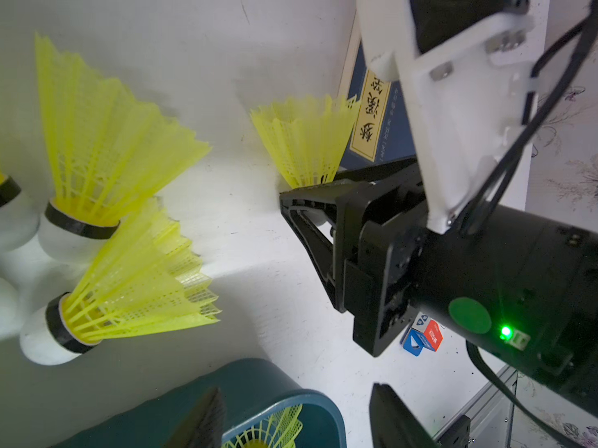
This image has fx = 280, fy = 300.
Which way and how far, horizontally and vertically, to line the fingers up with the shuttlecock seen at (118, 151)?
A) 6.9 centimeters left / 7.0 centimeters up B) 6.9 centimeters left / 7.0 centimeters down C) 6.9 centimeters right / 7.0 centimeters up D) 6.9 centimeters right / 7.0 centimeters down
A)
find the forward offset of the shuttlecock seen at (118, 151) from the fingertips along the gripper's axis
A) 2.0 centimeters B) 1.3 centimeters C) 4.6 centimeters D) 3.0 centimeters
C)
